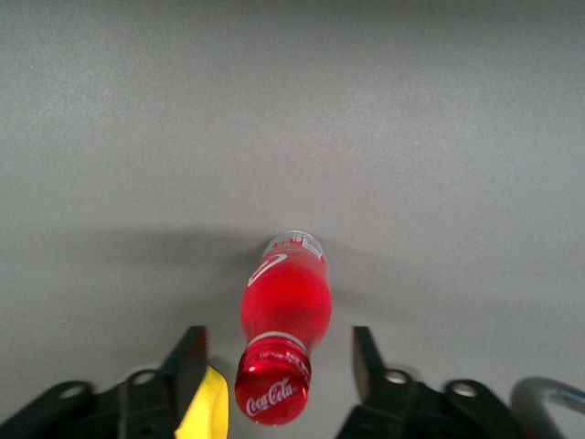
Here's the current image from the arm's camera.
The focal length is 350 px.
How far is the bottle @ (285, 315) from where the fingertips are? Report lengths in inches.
0.6 inches.
